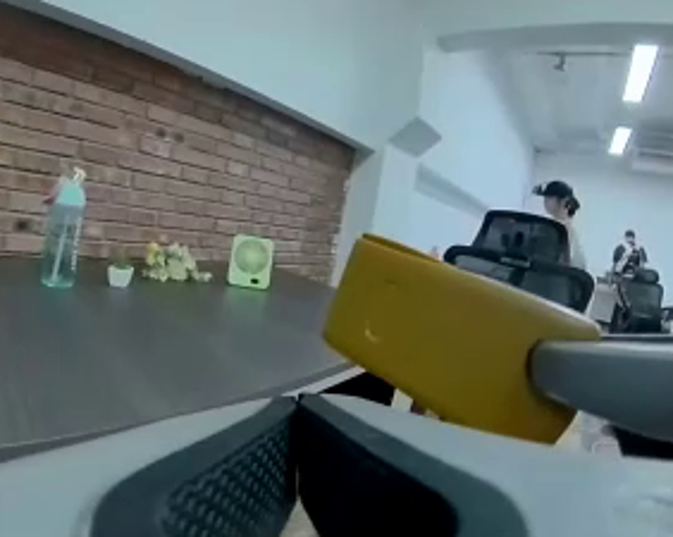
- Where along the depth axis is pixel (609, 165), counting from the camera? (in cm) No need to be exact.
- Somewhere near 486 cm.
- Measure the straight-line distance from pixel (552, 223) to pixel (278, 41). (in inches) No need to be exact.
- That's roughly 46 in.
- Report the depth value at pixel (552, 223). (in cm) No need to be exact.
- It's roughly 111 cm from the lens.
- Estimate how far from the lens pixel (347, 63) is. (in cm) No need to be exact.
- I'd estimate 149 cm.
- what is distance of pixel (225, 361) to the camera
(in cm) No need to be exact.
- About 58 cm from the camera.
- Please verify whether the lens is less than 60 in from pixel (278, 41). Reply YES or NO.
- YES.
